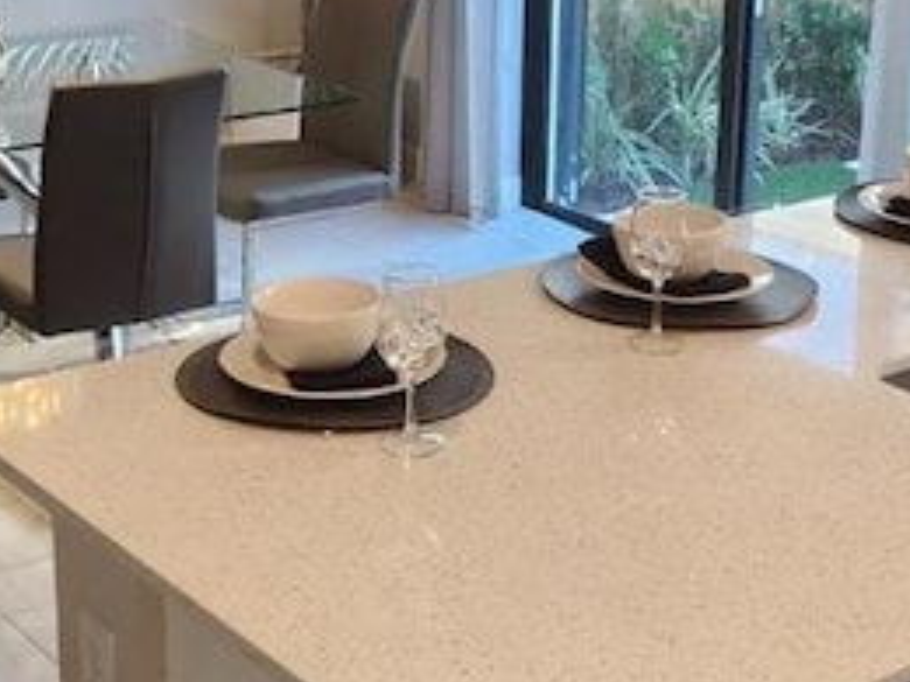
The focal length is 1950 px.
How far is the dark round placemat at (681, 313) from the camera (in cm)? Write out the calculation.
Edges: (540, 290), (818, 303)
Real size: about 34.8 cm
Size in the image = sqrt((818 - 540)^2 + (303 - 290)^2) = 278 px
Distance from the camera = focal length * real size / size in the image = 1950 * 34.8 / 278 = 244.1 cm
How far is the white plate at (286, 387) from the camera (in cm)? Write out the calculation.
Edges: (216, 358), (400, 392)
Real size: about 20.6 cm
Size in the image = sqrt((400 - 216)^2 + (392 - 358)^2) = 187 px
Distance from the camera = focal length * real size / size in the image = 1950 * 20.6 / 187 = 214.8 cm
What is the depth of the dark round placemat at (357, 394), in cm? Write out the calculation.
Edges: (174, 381), (493, 390)
Real size: about 34.4 cm
Size in the image = sqrt((493 - 174)^2 + (390 - 381)^2) = 319 px
Distance from the camera = focal length * real size / size in the image = 1950 * 34.4 / 319 = 210.3 cm
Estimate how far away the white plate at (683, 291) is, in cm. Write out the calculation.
Edges: (573, 256), (774, 279)
Real size: about 25.9 cm
Size in the image = sqrt((774 - 573)^2 + (279 - 256)^2) = 202 px
Distance from the camera = focal length * real size / size in the image = 1950 * 25.9 / 202 = 250.0 cm
